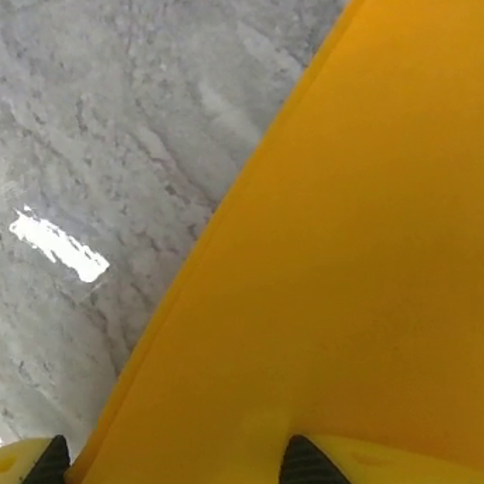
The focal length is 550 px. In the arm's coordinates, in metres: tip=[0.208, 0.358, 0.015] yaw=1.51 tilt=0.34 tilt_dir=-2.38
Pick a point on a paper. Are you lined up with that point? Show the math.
Paper: pixel (401, 234)
Going straight down, the gripper lands at: (184, 457)
Offset right in the picture: about 0.032 m
Offset up in the picture: about 0.040 m
Picture right, in the arm's axes = (cos(yaw), sin(yaw)) = (cos(1.51), sin(1.51)) = (0.061, 0.998)
Picture up, in the arm's axes = (-sin(yaw), cos(yaw)) = (-0.998, 0.061)
Move = offset right * picture right + offset up * picture up = 0.032 * (0.061, 0.998) + 0.040 * (-0.998, 0.061) = (-0.038, 0.034) m
New position = tip + move = (0.208, 0.358) + (-0.038, 0.034) = (0.170, 0.392) m
Distance to move = sqrt((-0.038)^2 + 0.034^2) = 0.051 m
Lined up (within 0.02 m)? 0.051 >= 0.02, so no
